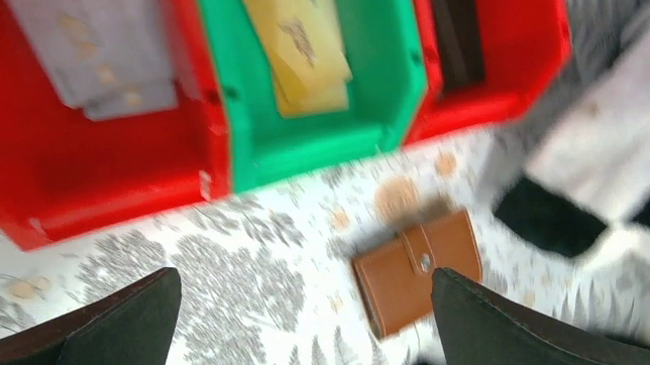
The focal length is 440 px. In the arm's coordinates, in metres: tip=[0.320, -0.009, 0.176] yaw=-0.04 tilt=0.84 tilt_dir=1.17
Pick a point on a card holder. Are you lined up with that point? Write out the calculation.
Card holder: pixel (435, 245)
Spot straight below the gripper: (224, 221)
Gap right in the image ~ 0.160 m
Gap up in the image ~ -0.023 m
Image right, in the arm's axes = (cos(yaw), sin(yaw)) = (cos(-0.04), sin(-0.04)) = (0.999, -0.040)
Image up, in the arm's axes = (-sin(yaw), cos(yaw)) = (0.040, 0.999)
Move = gap right * image right + gap up * image up = 0.160 * (0.999, -0.040) + (-0.023) * (0.040, 0.999) = (0.159, -0.029) m
Target = tip + move = (0.320, -0.009) + (0.159, -0.029) = (0.479, -0.038) m
Distance to move = sqrt(0.159**2 + (-0.029)**2) = 0.162 m
Lined up (within 0.02 m)? 0.162 >= 0.02, so no
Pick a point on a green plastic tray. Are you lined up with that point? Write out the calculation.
Green plastic tray: pixel (284, 147)
Spot straight below the gripper: (224, 221)
Gap right in the image ~ 0.029 m
Gap up in the image ~ 0.049 m
Image right, in the arm's axes = (cos(yaw), sin(yaw)) = (cos(-0.04), sin(-0.04)) = (0.999, -0.040)
Image up, in the arm's axes = (-sin(yaw), cos(yaw)) = (0.040, 0.999)
Move = gap right * image right + gap up * image up = 0.029 * (0.999, -0.040) + 0.049 * (0.040, 0.999) = (0.031, 0.048) m
Target = tip + move = (0.320, -0.009) + (0.031, 0.048) = (0.351, 0.039) m
Distance to move = sqrt(0.031**2 + 0.048**2) = 0.057 m
Lined up (within 0.02 m)? 0.057 >= 0.02, so no
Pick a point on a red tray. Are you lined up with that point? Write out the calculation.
Red tray: pixel (64, 174)
Spot straight below the gripper: (224, 221)
Gap right in the image ~ -0.097 m
Gap up in the image ~ 0.033 m
Image right, in the arm's axes = (cos(yaw), sin(yaw)) = (cos(-0.04), sin(-0.04)) = (0.999, -0.040)
Image up, in the arm's axes = (-sin(yaw), cos(yaw)) = (0.040, 0.999)
Move = gap right * image right + gap up * image up = -0.097 * (0.999, -0.040) + 0.033 * (0.040, 0.999) = (-0.096, 0.037) m
Target = tip + move = (0.320, -0.009) + (-0.096, 0.037) = (0.224, 0.028) m
Distance to move = sqrt((-0.096)**2 + 0.037**2) = 0.103 m
Lined up (within 0.02 m)? 0.103 >= 0.02, so no
